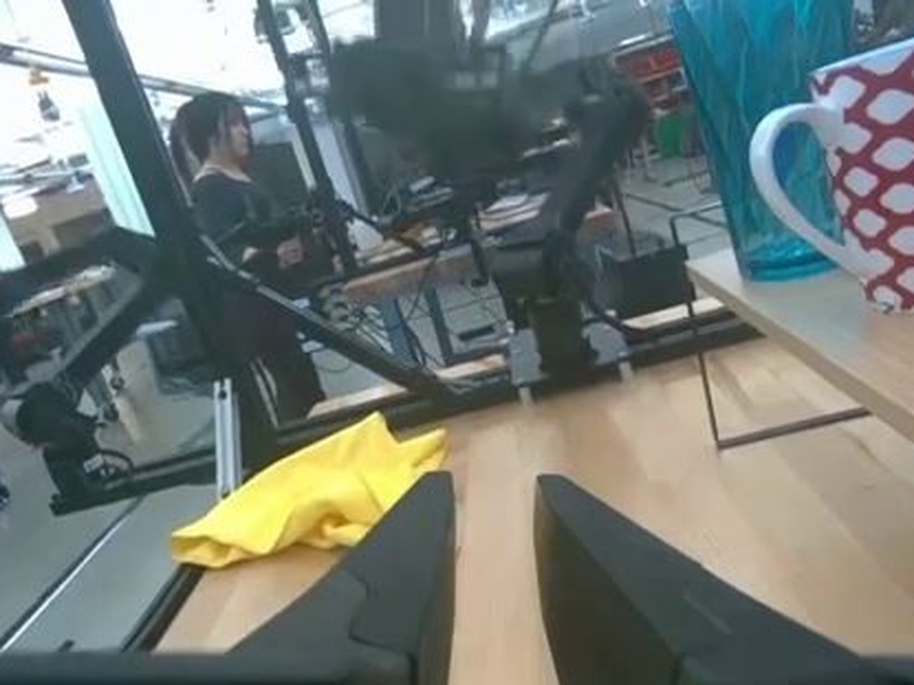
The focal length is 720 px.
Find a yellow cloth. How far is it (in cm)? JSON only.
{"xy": [316, 503], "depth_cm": 59.0}
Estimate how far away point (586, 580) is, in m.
0.084
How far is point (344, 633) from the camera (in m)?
0.061
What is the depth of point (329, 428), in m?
0.860
